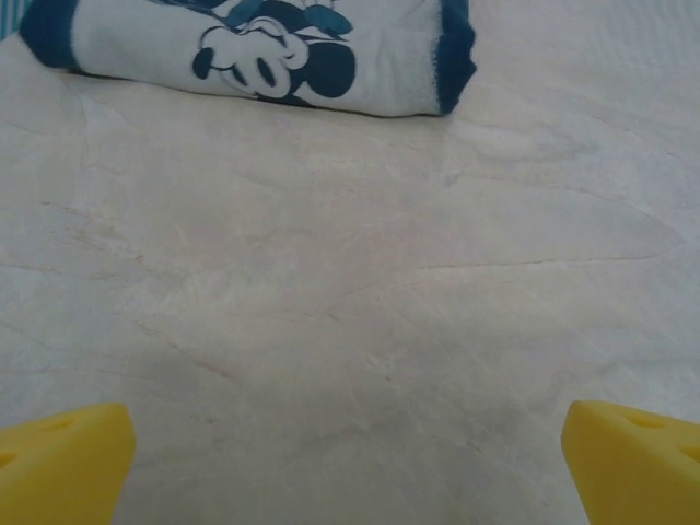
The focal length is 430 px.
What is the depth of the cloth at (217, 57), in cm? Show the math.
True size ≈ 20.6 cm
Edges: (37, 57), (469, 57)
Apparent size = 469 − 37 = 432 px
Depth = focal length × true size ÷ apparent size = 430 × 20.6 ÷ 432 = 20.5 cm
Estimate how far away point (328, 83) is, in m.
0.200
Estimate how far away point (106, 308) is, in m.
0.148
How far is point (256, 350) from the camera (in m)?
0.142
